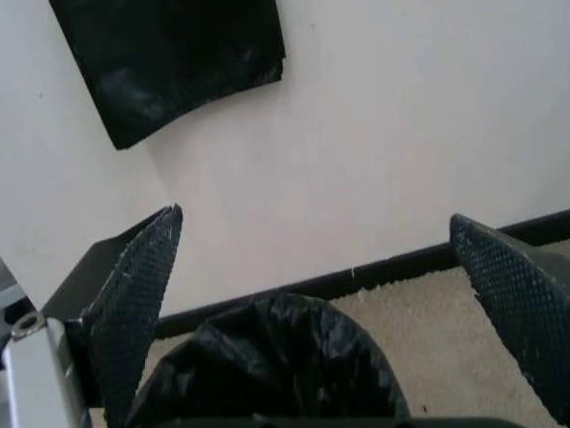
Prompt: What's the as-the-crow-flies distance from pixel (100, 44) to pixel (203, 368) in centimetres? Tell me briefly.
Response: approx 38.3 centimeters

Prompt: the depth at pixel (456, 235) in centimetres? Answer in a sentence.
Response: That's 11.9 centimeters.

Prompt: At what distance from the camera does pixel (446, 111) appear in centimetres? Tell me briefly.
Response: Roughly 56.1 centimeters.

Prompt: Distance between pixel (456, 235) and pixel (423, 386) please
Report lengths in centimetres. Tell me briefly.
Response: Approximately 51.7 centimeters.

